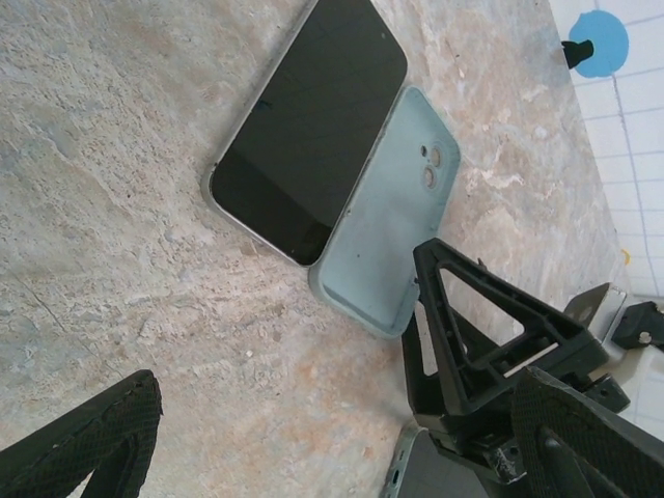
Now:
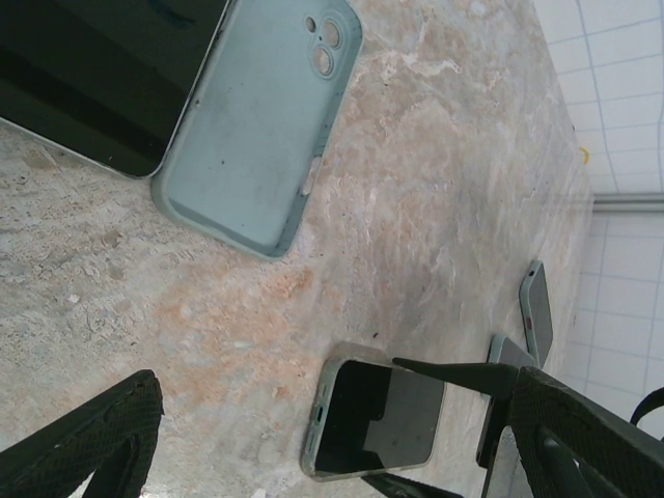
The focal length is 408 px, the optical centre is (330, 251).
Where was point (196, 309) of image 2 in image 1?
[321, 371]
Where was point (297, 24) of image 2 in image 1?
[414, 151]
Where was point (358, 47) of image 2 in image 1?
[457, 167]
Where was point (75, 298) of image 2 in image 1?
[250, 353]
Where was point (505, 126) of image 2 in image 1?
[558, 229]
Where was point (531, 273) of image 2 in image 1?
hidden
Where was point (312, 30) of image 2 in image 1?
[424, 155]
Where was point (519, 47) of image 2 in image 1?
[572, 162]
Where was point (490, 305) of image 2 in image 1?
hidden
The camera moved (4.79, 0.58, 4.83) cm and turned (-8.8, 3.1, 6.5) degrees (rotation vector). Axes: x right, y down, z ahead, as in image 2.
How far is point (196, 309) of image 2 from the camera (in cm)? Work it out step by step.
In image 1: (321, 371)
Lens distortion: small
Corrected for the turn = (321, 371) rotated by (8.8, -3.1, -6.5) degrees = (309, 307)
Shift in x = 309 - 196 = 113 px
Pixels from centre = 309 - 330 = -21 px
Depth = (focal length * move right - pixels from centre * move ahead) / shift = (408 * 4.79 - (-21) * 4.83) / 113 = (1954.32 - (-101.43)) / 113 = 2055.75 / 113 = 18.2 cm
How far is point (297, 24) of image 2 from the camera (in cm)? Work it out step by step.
In image 1: (414, 151)
Lens distortion: small
Corrected for the turn = (414, 151) rotated by (8.8, -3.1, -6.5) degrees = (379, 75)
Shift in x = 379 - 297 = 82 px
Pixels from centre = 379 - 330 = 49 px
Depth = (focal length * move right - pixels from centre * move ahead) / shift = (408 * 4.79 - 49 * 4.83) / 82 = (1954.32 - 236.67) / 82 = 1717.65 / 82 = 20.9 cm
